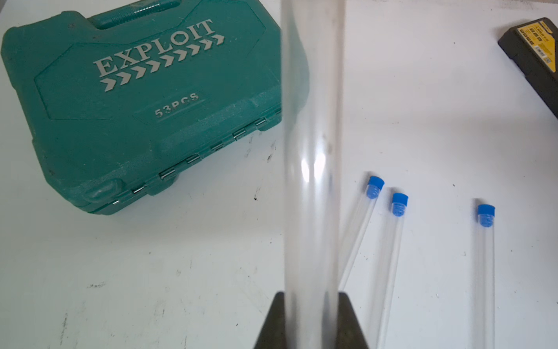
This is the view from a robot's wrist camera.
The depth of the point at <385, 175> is 11.3 in.
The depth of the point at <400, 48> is 13.7 in.
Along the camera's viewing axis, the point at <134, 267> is 10.1 in out.
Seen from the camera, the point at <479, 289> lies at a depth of 9.8 in.
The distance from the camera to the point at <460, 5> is 15.1 in.
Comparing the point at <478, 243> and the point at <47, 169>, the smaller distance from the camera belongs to the point at <47, 169>.
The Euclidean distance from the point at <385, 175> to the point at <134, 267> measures 10.2 in.
